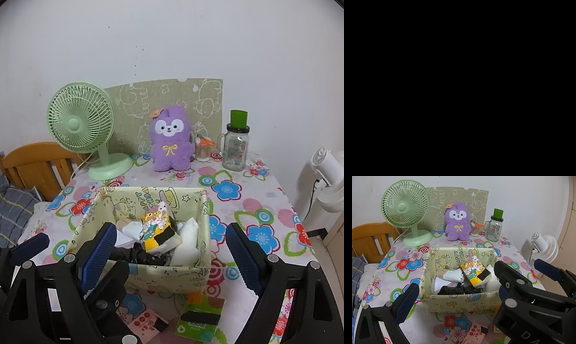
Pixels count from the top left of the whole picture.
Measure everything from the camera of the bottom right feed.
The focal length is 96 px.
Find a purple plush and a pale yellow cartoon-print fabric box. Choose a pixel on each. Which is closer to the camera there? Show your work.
Purple plush: pixel (457, 222), depth ≈ 46.8 cm
Pale yellow cartoon-print fabric box: pixel (457, 300), depth ≈ 15.7 cm
Comparison: 15.7 < 46.8
Answer: pale yellow cartoon-print fabric box
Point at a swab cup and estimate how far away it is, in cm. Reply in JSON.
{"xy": [475, 228], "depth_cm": 53.6}
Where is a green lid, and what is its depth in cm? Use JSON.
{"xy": [498, 213], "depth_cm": 43.6}
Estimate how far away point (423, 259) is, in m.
0.375
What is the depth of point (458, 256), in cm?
28.5
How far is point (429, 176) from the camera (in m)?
0.383
